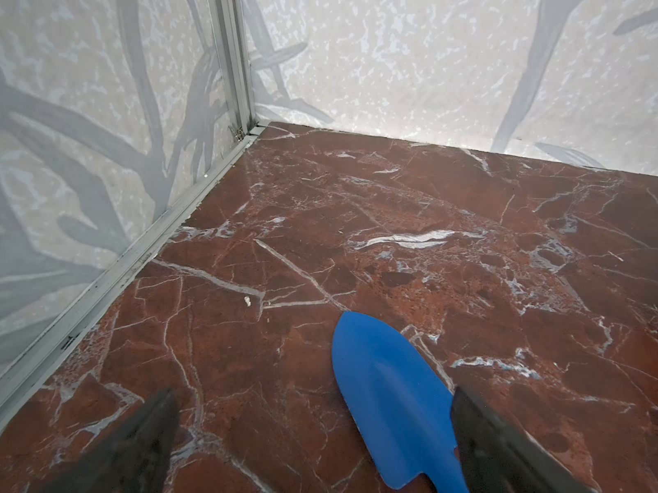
Q1. Report the depth value at the spot at pixel 182,109. In cm, please. A rough figure will do.
A1. Roughly 35 centimetres.

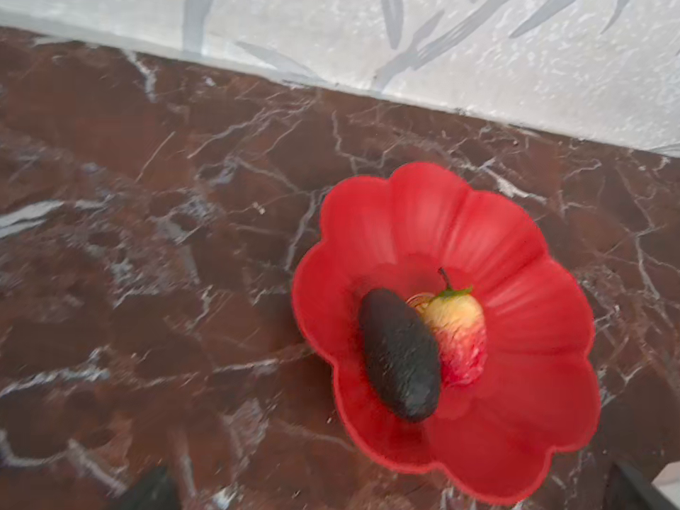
Q2. Report the depth value at the spot at pixel 316,309. In cm, please. A rough figure will do.
A2. Roughly 34 centimetres.

